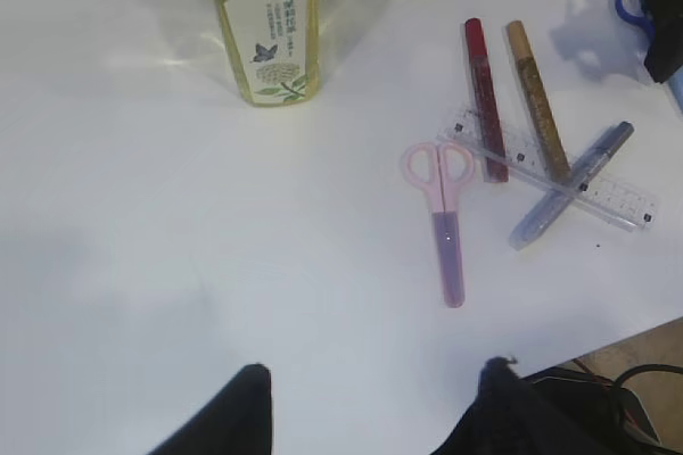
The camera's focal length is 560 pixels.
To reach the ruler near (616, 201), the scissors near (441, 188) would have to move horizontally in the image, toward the right.
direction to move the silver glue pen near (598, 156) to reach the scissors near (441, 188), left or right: left
